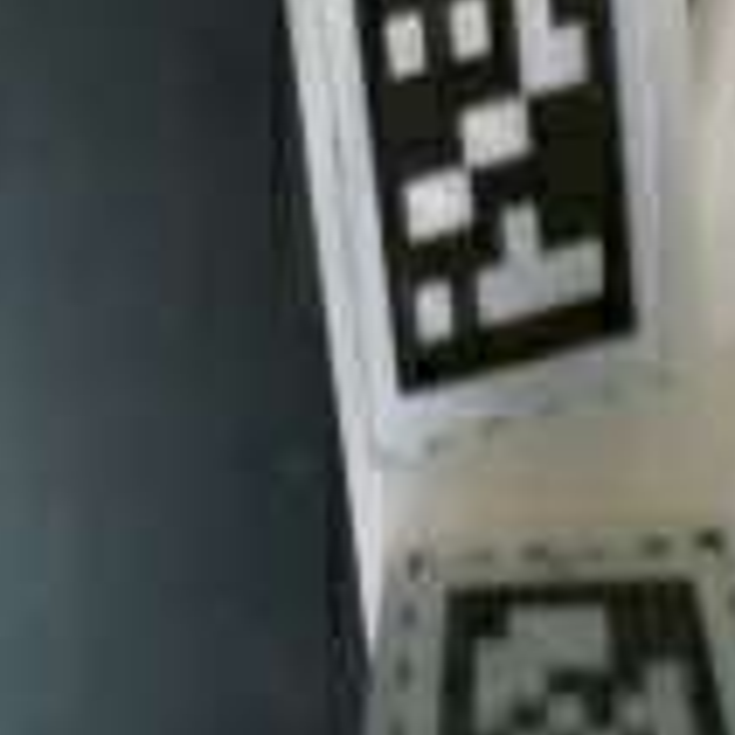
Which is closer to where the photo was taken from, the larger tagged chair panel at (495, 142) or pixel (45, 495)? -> larger tagged chair panel at (495, 142)
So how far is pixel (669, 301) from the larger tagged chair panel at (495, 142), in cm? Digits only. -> 1.6
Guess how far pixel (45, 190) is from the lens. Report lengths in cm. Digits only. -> 19.5
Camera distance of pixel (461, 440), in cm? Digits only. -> 9.1
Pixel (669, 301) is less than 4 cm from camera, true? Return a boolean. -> False
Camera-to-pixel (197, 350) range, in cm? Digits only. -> 19.8
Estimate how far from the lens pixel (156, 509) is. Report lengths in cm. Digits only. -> 20.5
